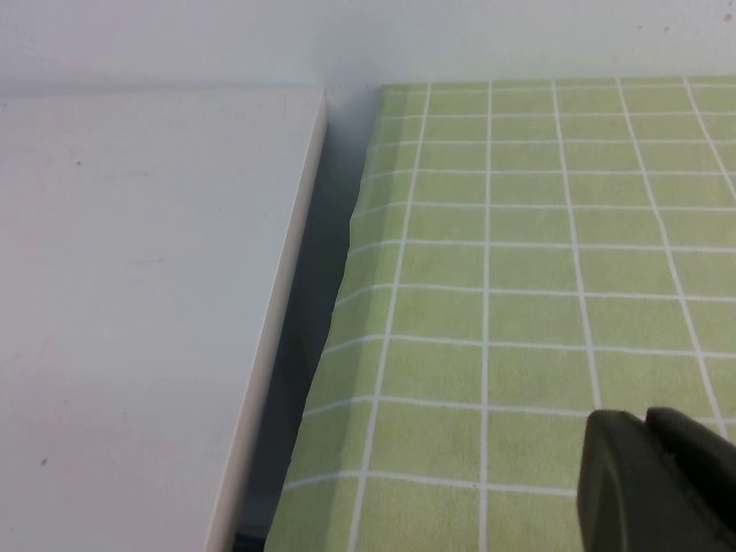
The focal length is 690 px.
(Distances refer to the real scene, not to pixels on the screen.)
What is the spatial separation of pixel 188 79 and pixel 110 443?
37.8 cm

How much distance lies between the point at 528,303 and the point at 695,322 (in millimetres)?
79

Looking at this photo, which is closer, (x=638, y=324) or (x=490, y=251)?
(x=638, y=324)

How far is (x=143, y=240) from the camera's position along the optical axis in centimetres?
43.3

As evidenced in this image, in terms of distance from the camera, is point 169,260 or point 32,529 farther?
point 169,260

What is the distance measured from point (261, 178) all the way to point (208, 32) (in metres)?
0.166

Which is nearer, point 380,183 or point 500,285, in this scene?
point 500,285

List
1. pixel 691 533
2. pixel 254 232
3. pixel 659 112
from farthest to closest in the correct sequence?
pixel 659 112, pixel 254 232, pixel 691 533

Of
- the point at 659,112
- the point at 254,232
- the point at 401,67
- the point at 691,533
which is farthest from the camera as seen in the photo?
the point at 401,67

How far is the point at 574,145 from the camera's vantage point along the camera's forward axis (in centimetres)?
47.3

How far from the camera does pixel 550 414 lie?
0.996 feet

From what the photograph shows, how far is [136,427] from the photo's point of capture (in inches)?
12.59

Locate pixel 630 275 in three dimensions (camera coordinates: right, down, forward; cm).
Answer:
(13.9, -0.2, 36.9)

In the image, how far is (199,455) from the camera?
30.4 centimetres

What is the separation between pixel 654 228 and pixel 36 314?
353 mm

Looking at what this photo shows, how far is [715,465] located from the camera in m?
0.083

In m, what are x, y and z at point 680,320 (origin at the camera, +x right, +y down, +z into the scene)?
(0.153, 0.020, 0.341)

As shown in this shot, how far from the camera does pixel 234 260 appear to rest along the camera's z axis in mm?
411

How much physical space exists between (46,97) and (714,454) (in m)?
0.646

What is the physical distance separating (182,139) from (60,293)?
18.0 centimetres

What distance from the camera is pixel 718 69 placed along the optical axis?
532 mm

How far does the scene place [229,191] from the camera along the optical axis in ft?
1.542

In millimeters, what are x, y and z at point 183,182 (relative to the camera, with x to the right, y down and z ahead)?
(-130, -68, 484)
